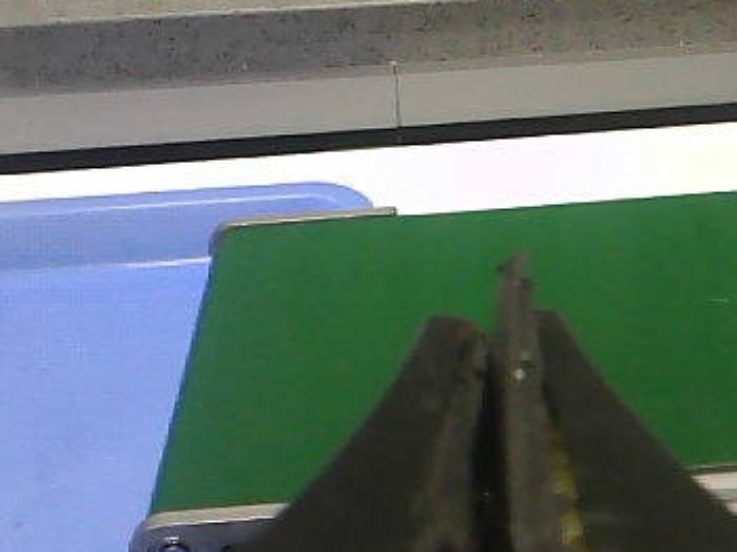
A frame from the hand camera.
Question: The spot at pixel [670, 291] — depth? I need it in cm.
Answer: It's 38.9 centimeters away.

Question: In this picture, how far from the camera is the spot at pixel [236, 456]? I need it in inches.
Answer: Roughly 13.8 inches.

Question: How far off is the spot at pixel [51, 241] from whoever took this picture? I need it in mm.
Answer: It's about 541 millimeters away.

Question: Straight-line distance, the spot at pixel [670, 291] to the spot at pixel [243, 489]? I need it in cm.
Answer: About 17.1 centimeters, straight-line.

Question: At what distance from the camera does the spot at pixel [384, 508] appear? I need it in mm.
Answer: Roughly 80 millimeters.

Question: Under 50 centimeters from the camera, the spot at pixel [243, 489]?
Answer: yes

